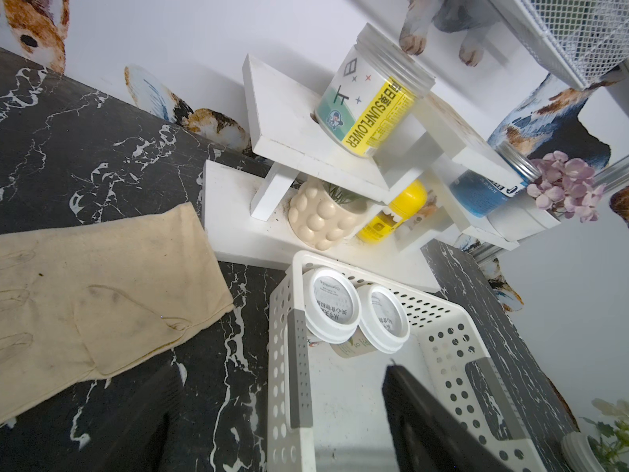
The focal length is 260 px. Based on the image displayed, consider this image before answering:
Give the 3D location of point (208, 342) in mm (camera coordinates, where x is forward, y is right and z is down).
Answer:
(243, -102, 95)

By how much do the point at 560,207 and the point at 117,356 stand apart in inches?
20.47

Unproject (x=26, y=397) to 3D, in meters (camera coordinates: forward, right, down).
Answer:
(0.147, -0.180, 0.095)

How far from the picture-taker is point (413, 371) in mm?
374

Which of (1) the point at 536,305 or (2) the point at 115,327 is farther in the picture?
(1) the point at 536,305

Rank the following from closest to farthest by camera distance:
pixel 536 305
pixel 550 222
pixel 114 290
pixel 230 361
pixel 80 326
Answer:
pixel 80 326
pixel 114 290
pixel 230 361
pixel 550 222
pixel 536 305

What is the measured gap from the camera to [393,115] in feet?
0.85

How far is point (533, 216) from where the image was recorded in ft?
1.31

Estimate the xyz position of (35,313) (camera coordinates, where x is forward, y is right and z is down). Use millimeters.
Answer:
(170, -201, 53)

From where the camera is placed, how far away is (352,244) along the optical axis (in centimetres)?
45.2

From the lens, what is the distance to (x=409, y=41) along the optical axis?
1.325 feet

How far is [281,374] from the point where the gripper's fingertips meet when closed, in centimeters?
15.2

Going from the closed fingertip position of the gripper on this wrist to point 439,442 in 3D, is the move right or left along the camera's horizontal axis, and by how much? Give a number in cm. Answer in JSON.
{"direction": "right", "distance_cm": 3.5}

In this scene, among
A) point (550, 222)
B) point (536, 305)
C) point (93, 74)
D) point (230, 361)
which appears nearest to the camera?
point (230, 361)

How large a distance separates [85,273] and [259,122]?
0.610ft

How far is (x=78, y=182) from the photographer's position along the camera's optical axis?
24.7 cm

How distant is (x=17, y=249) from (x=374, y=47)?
0.33 meters

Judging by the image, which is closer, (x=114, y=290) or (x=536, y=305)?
(x=114, y=290)

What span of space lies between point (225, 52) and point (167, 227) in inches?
10.09

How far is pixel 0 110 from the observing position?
24.0 centimetres

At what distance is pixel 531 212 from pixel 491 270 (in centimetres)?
50.7

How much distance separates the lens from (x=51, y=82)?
0.973 ft

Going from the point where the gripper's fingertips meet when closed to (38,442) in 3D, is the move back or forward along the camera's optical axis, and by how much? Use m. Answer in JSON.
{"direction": "back", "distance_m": 0.048}

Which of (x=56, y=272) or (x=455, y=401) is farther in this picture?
(x=455, y=401)

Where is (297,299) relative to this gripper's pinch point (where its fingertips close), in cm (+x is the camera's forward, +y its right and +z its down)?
(14.5, -0.6, 0.5)

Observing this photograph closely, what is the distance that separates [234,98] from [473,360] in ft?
1.65

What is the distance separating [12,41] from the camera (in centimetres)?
29.5
